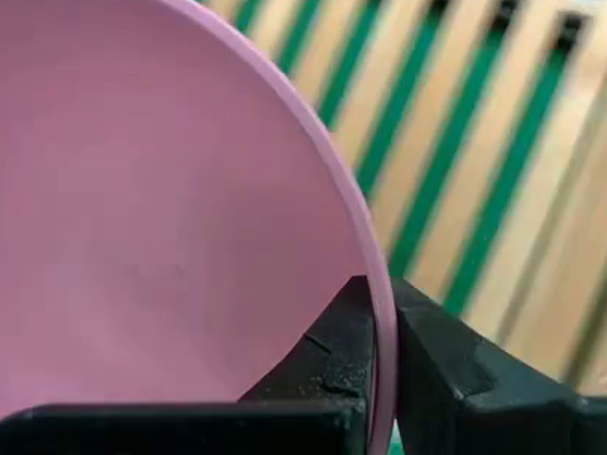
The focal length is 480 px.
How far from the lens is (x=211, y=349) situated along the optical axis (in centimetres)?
13.4

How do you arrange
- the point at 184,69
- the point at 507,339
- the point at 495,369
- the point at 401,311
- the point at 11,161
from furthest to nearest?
the point at 507,339 > the point at 11,161 > the point at 184,69 > the point at 401,311 > the point at 495,369

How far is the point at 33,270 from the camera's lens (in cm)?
13.9

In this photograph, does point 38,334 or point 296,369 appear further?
point 38,334

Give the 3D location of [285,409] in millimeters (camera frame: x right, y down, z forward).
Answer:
(-1, 13, 36)

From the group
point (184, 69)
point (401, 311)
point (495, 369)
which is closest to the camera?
point (495, 369)

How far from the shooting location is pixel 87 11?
0.103 m

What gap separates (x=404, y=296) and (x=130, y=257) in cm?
8.0

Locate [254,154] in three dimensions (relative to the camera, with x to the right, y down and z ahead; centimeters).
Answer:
(-1.1, -1.7, 11.2)

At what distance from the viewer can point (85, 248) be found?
0.138 m

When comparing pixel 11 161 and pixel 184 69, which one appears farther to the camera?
pixel 11 161

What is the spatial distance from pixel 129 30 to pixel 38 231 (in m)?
0.063

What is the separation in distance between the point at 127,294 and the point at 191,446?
0.111 meters

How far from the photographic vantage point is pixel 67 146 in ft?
0.416

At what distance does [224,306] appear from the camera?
0.432ft

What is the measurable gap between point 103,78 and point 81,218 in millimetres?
40

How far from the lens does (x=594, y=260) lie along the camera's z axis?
0.624 feet

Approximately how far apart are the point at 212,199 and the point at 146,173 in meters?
0.018

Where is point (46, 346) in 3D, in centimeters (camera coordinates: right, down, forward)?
(-7.1, 3.3, 14.1)

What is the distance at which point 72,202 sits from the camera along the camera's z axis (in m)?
0.134

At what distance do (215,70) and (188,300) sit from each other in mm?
62

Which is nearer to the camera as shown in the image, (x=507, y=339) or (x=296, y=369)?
(x=296, y=369)

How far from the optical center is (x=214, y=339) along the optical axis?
0.439ft
